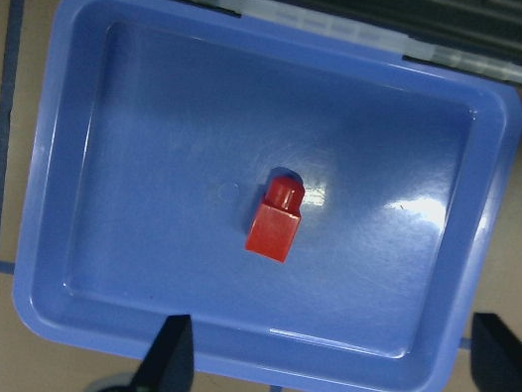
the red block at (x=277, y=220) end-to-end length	6cm
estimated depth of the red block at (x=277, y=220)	33cm
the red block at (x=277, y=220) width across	3cm
